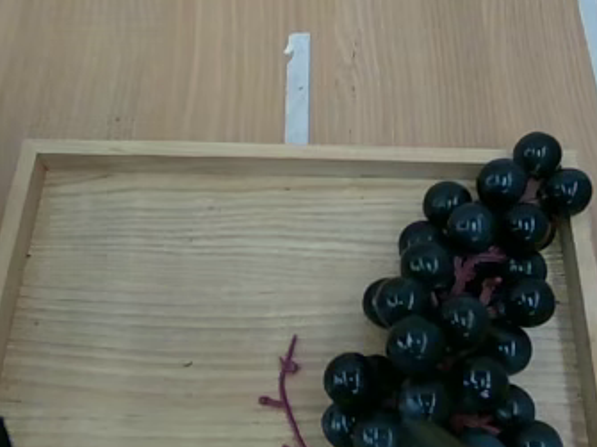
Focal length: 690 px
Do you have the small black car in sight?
no
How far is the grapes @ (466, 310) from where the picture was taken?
about 24.8 centimeters
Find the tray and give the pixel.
(154, 319)
